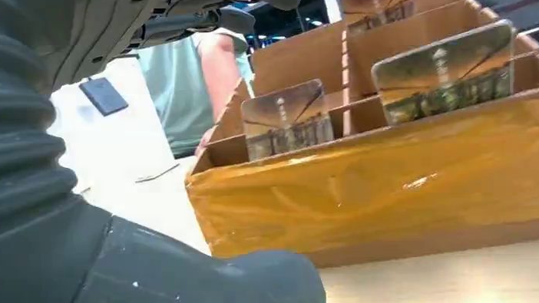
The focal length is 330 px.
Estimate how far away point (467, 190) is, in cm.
15.4
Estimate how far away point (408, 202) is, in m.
0.162
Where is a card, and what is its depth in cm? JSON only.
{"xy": [287, 122], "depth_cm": 19.9}
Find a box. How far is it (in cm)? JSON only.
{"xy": [479, 176], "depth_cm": 15.1}
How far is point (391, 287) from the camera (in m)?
0.157
